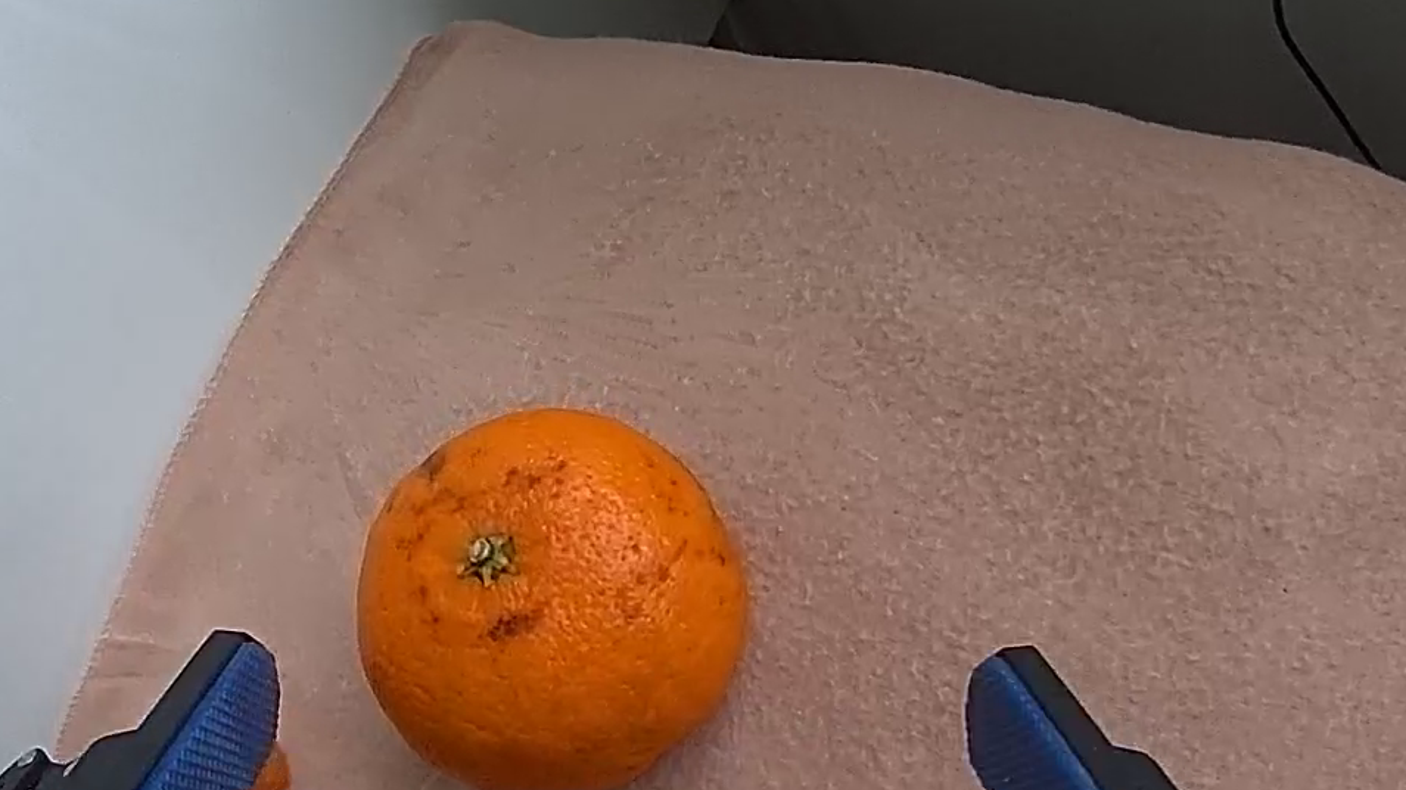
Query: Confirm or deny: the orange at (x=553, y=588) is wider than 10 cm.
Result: no
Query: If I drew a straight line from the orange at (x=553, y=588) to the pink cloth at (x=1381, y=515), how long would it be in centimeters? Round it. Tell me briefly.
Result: Straight line: 14 cm.
